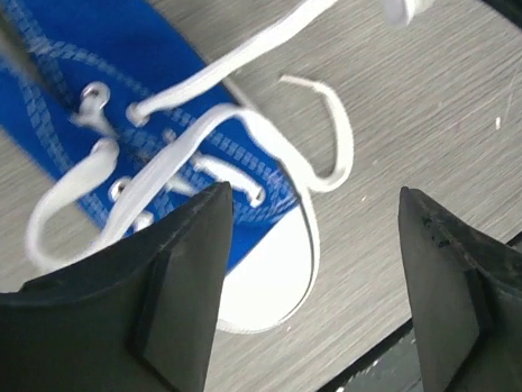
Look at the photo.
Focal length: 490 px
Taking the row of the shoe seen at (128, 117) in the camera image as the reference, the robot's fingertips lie below it.
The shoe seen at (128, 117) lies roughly 81 millimeters from the fingertips.
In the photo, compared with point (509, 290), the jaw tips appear higher.
